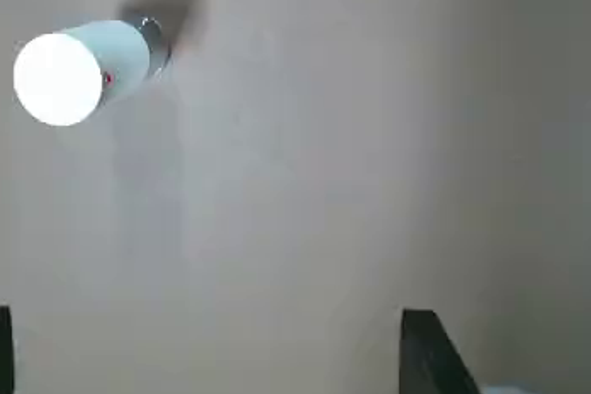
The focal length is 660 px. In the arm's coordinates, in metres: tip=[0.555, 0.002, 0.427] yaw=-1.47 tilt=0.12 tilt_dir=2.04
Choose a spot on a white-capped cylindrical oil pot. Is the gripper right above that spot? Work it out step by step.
White-capped cylindrical oil pot: at (82, 68)
Where the gripper would land: (297, 79)
Gap right in the picture ≈ -0.127 m
Gap up in the picture ≈ 0.029 m
Picture right, in the arm's axes = (cos(yaw), sin(yaw)) = (cos(-1.47), sin(-1.47)) = (0.101, -0.995)
Picture up, in the arm's axes = (-sin(yaw), cos(yaw)) = (0.995, 0.101)
Move = gap right * picture right + gap up * picture up = -0.127 * (0.101, -0.995) + 0.029 * (0.995, 0.101) = (0.016, 0.129) m
Goal = tip + move = (0.555, 0.002) + (0.016, 0.129) = (0.571, 0.131) m
Length of the move = sqrt(0.016^2 + 0.129^2) = 0.130 m
Lined up (within 0.02 m)? 0.130 >= 0.02, so no
